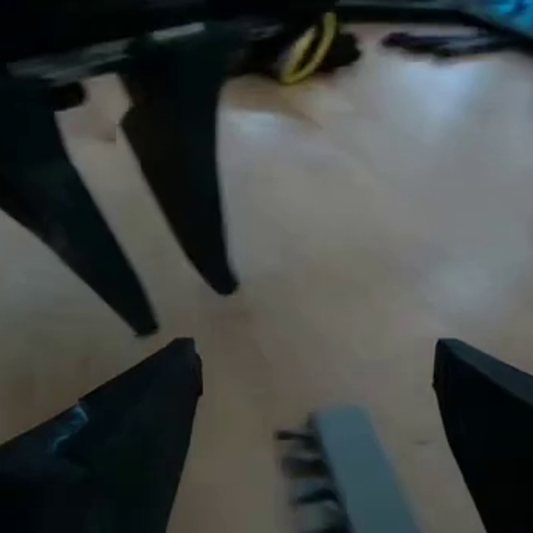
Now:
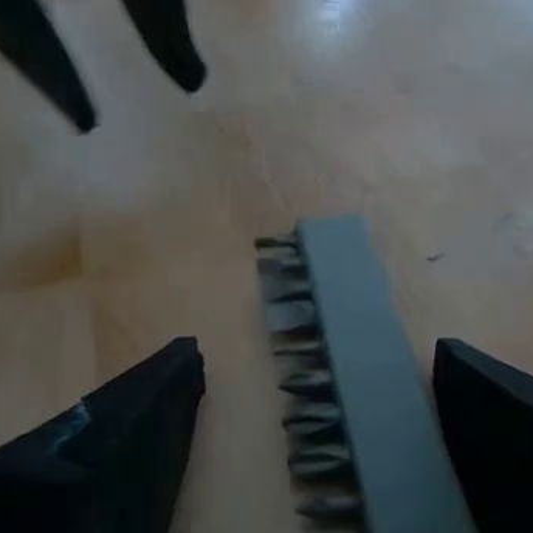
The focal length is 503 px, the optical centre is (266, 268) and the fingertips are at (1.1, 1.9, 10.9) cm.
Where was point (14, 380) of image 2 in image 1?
out of view
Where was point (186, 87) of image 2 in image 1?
[221, 291]
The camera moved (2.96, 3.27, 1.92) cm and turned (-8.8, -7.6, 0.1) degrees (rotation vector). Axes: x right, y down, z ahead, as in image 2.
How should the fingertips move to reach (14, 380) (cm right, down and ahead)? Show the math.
Match in image 1: out of view, so can't triangulate
Depth ≈ 10.4 cm
Right of the camera = (x - centre x) × depth / focal length = (14 - 266) × 10.4 / 503 = -5.2 cm
Down from the camera = (y - centre y) × depth / focal length = (380 - 268) × 10.4 / 503 = 2.3 cm
Offset = (right, down, depth) - fingertips = (-5.2, 2.3, 10.4) - (1.1, 1.9, 10.9) = (-6.3, 0.4, -0.5) cm
Is that point where the fingertips would close? no
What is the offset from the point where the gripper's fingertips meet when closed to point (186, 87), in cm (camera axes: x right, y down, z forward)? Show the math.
Match in image 1: (221, 291)
Lens distortion: small
Without the rotation = (221, 291) rotated by (8.8, 7.6, -0.1) degrees = (288, 213)
Shift in y = 213 - 87 = 126 px
Pixels from centre = 213 - 268 = -55 px
Depth = (focal length × move down - pixels from centre × move ahead) / shift = (503 × 3.27 - (-55) × 1.92) / 126 = (1644.81 - (-105.6)) / 126 = 1750.41 / 126 = 13.9 cm
Right of the camera = (x - centre x) × depth / focal length = (186 - 266) × 13.9 / 503 = -2.2 cm
Down from the camera = (y - centre y) × depth / focal length = (87 - 268) × 13.9 / 503 = -5.0 cm
Offset = (right, down, depth) - fingertips = (-2.2, -5.0, 13.9) - (1.1, 1.9, 10.9) = (-3.3, -6.9, 3.0) cm
Is that point where the fingertips would close? no
